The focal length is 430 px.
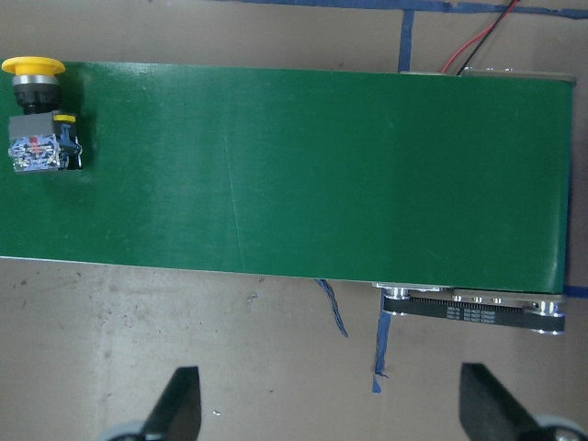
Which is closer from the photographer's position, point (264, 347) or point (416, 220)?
point (416, 220)

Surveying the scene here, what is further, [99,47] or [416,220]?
[99,47]

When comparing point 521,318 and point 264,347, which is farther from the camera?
point 264,347

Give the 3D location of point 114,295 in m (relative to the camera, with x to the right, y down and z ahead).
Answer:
(-0.166, 0.068, 0.390)

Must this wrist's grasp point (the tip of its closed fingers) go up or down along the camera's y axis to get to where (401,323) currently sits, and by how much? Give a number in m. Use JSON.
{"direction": "down", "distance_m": 0.034}

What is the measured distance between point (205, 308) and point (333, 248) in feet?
0.478

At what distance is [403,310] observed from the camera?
1.098 feet

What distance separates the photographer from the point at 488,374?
0.439ft

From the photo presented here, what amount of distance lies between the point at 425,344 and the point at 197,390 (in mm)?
279

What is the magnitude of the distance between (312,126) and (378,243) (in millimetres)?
98

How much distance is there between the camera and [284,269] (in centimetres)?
31.0

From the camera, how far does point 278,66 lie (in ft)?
1.264

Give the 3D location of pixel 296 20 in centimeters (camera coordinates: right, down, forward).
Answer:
(0.0, -18.0, 38.5)

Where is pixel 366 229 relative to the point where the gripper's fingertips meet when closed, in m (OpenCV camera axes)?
(0.039, -0.051, 0.149)

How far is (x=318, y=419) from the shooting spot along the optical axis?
0.380m

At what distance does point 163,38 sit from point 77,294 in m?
0.248

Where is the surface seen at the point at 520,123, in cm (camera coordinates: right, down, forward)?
(16.0, -6.9, 30.4)

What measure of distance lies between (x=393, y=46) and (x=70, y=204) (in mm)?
300

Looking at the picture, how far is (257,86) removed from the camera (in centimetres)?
31.4

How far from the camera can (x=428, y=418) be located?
1.231ft

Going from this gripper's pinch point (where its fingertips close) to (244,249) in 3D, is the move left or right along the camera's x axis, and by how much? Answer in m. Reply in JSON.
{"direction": "left", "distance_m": 0.049}

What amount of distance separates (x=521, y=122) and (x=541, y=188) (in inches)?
1.94

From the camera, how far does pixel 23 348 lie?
39.4 centimetres

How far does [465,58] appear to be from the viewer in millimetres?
377

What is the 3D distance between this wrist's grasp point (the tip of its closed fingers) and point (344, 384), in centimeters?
23.8
